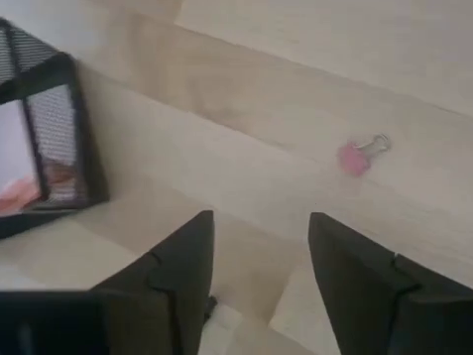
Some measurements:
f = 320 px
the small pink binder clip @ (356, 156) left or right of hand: right
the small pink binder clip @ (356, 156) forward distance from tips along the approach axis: 6.7 cm
